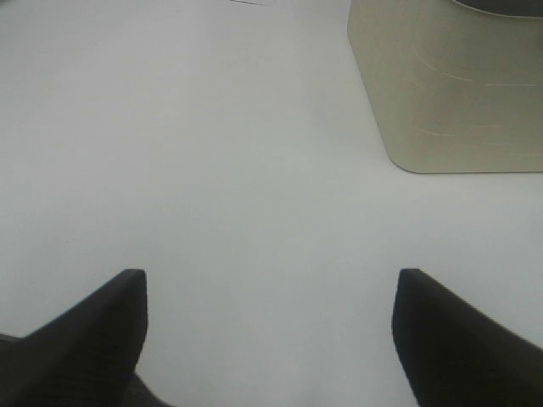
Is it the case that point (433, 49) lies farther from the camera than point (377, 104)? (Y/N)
N
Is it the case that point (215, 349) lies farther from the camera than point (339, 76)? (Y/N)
N
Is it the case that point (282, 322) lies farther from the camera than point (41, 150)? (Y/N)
N
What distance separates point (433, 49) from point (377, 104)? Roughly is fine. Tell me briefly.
roughly 6 in
